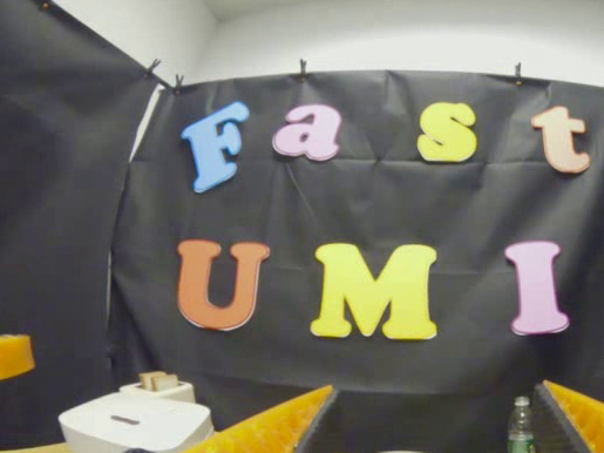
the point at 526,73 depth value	47.3 inches
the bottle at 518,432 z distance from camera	22.4 inches
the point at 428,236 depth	42.1 inches
